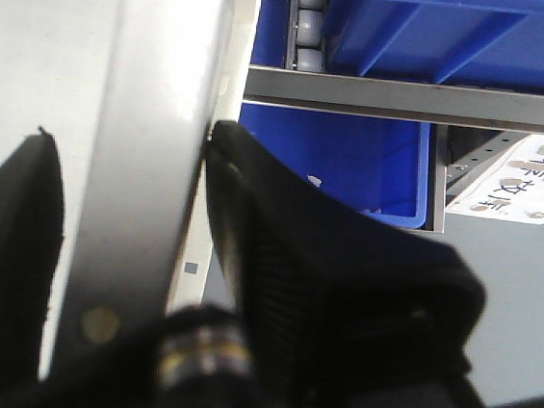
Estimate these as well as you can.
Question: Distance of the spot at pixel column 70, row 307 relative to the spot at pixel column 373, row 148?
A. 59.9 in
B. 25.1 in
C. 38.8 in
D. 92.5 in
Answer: C.

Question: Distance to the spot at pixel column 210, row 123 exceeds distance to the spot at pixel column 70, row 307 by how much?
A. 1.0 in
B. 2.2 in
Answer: A.

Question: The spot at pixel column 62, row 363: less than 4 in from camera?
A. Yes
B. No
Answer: A.

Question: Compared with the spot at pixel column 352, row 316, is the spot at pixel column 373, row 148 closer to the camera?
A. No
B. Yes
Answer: A.

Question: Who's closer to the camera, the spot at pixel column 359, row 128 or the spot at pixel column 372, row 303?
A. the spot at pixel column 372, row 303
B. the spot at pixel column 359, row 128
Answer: A.

